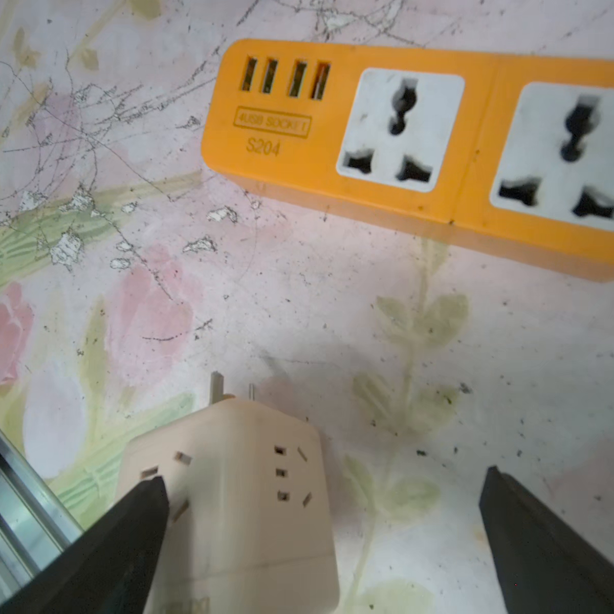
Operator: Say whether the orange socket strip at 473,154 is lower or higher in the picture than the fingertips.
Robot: higher
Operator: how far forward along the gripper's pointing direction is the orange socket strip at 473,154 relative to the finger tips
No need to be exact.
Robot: about 5 centimetres
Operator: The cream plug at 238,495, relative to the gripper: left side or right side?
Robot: left
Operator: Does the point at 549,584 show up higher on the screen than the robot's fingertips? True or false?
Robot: false
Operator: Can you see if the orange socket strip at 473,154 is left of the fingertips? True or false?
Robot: false
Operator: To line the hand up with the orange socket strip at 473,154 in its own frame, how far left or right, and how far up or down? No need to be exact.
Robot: 4 centimetres right, 8 centimetres up
